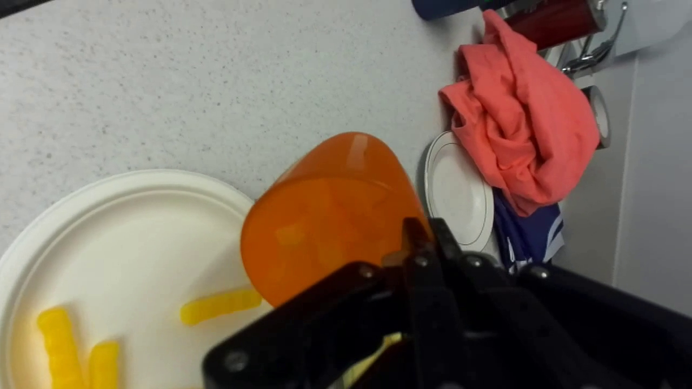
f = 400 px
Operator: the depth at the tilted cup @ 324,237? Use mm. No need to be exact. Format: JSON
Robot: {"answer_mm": 195}
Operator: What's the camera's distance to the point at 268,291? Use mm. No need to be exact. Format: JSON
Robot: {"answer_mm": 174}
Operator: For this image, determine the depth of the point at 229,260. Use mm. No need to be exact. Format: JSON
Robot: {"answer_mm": 276}
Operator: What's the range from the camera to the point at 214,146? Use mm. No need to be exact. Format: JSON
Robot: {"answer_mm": 285}
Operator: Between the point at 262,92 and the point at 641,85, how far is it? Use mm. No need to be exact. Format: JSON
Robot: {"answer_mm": 1181}
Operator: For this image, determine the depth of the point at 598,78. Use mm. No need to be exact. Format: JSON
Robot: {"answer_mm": 1225}
